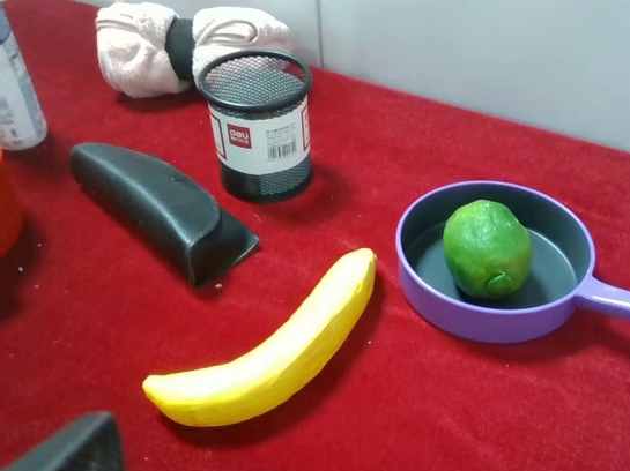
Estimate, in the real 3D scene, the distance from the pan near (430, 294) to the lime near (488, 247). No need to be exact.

~2 inches.

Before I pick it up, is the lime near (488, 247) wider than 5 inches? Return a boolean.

False

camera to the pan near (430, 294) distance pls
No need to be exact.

~19 inches.

